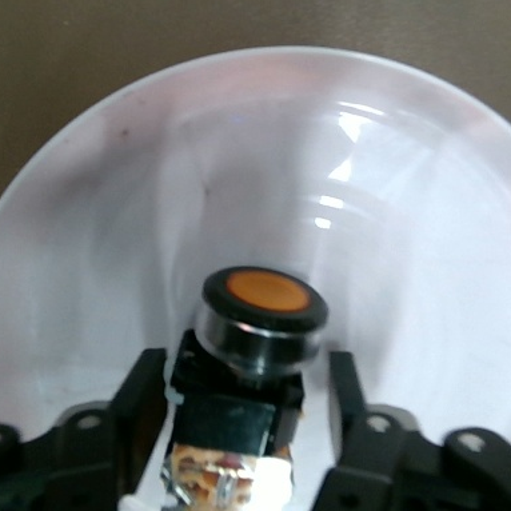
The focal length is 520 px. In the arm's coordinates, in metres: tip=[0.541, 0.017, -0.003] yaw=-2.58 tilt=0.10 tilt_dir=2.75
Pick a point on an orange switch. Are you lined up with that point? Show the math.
Orange switch: at (258, 318)
Going straight down, the gripper lands at: (250, 380)
Error right in the picture ≈ 0.002 m
Error up in the picture ≈ 0.037 m
Picture right, in the arm's axes = (cos(yaw), sin(yaw)) = (cos(-2.58), sin(-2.58)) = (-0.846, -0.533)
Picture up, in the arm's axes = (-sin(yaw), cos(yaw)) = (0.533, -0.846)
Move = error right × picture right + error up × picture up = 0.002 × (-0.846, -0.533) + 0.037 × (0.533, -0.846) = (0.018, -0.032) m
Goal = tip + move = (0.541, 0.017) + (0.018, -0.032) = (0.559, -0.015) m
Length of the move = √(0.018² + (-0.032)²) = 0.037 m
Lined up (within 0.02 m)? 0.037 ≥ 0.02, so no
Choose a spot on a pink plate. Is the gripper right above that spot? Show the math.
Pink plate: at (455, 243)
Going straight down, the gripper lands at: (250, 380)
Error right in the picture ≈ 0.059 m
Error up in the picture ≈ 0.047 m
Picture right, in the arm's axes = (cos(yaw), sin(yaw)) = (cos(-2.58), sin(-2.58)) = (-0.846, -0.533)
Picture up, in the arm's axes = (-sin(yaw), cos(yaw)) = (0.533, -0.846)
Move = error right × picture right + error up × picture up = 0.059 × (-0.846, -0.533) + 0.047 × (0.533, -0.846) = (-0.025, -0.071) m
Goal = tip + move = (0.541, 0.017) + (-0.025, -0.071) = (0.516, -0.054) m
Length of the move = √((-0.025)² + (-0.071)²) = 0.075 m
Lined up (within 0.02 m)? 0.075 ≥ 0.02, so no
